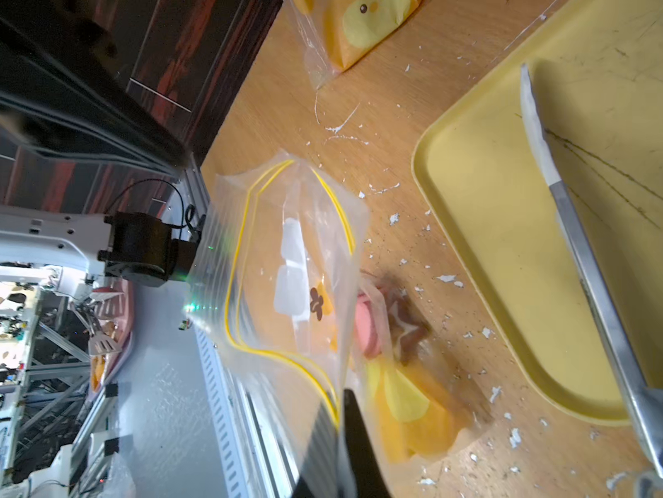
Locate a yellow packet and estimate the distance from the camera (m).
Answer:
[364,21], 0.306 m

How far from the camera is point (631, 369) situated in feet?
0.424

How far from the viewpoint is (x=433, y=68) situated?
0.265m

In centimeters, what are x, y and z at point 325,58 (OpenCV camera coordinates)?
(-0.7, -21.5, 33.6)

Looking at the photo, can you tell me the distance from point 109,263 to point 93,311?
536 millimetres

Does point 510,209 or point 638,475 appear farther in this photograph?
point 510,209

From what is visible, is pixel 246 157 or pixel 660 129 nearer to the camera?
pixel 660 129

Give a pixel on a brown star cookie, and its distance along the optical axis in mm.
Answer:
(407, 329), 233 mm

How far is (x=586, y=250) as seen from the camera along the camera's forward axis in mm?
150

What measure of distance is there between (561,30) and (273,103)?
371 mm

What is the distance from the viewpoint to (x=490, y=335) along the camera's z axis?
0.194 metres

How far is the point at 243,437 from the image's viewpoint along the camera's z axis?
34.4 cm

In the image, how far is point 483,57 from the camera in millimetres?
235

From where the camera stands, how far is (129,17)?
18.69 inches

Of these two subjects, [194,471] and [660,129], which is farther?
[194,471]

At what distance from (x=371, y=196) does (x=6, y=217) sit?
0.396 m

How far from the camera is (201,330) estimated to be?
0.459m

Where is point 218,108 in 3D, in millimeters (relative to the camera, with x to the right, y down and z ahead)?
(-258, -297, 632)

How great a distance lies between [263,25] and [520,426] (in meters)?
0.708
